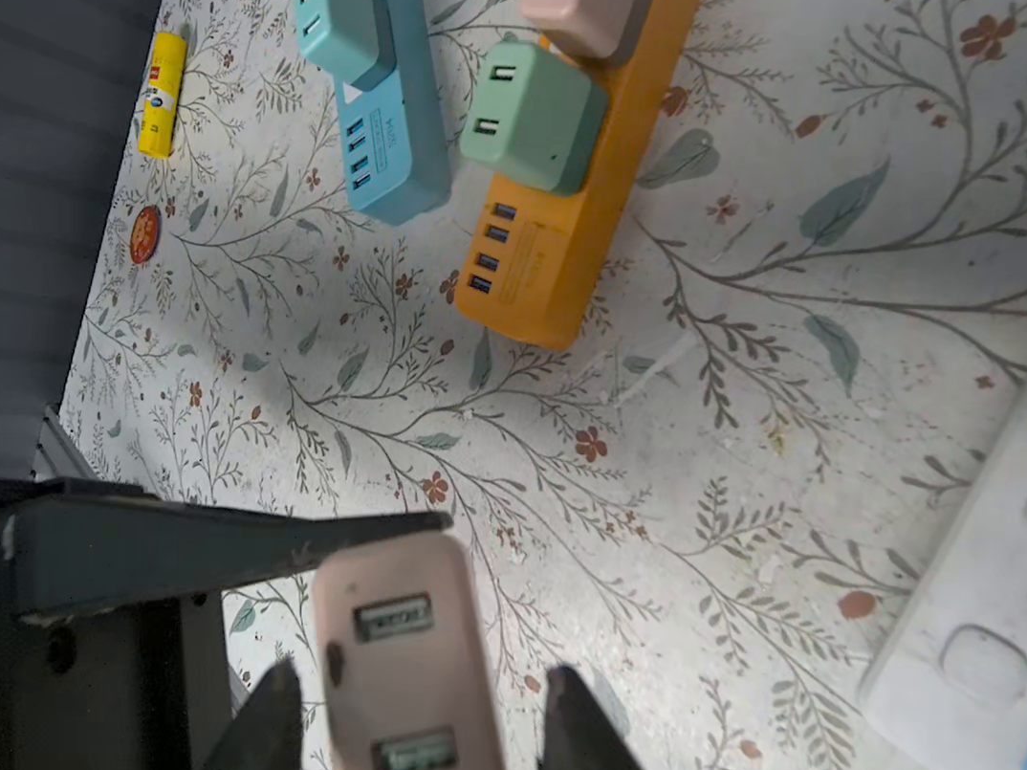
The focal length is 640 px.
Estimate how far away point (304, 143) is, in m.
0.435
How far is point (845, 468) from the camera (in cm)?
21.1
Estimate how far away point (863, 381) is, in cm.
21.1
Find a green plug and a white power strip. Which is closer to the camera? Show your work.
Green plug: pixel (540, 105), depth ~ 22.5 cm
White power strip: pixel (1024, 688), depth ~ 15.7 cm
Depths: 15.7 < 22.5
Closer to the camera: white power strip
